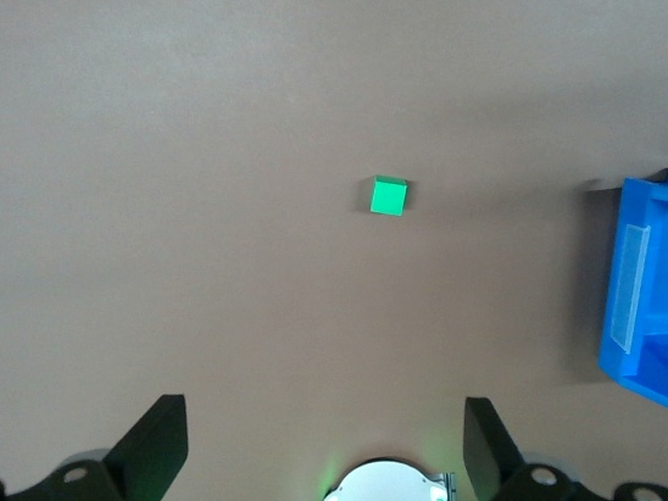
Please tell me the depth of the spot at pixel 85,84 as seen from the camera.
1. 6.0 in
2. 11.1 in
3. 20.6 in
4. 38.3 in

3

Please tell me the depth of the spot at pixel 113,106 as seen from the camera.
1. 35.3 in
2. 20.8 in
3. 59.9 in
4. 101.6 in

2

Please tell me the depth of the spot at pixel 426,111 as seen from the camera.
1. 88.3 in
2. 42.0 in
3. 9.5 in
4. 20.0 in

4

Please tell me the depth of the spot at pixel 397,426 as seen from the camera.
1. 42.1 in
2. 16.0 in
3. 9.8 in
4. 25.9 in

4

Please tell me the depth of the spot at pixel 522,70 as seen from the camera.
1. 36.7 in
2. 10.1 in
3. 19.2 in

3

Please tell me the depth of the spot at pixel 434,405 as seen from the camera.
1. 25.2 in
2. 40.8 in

1

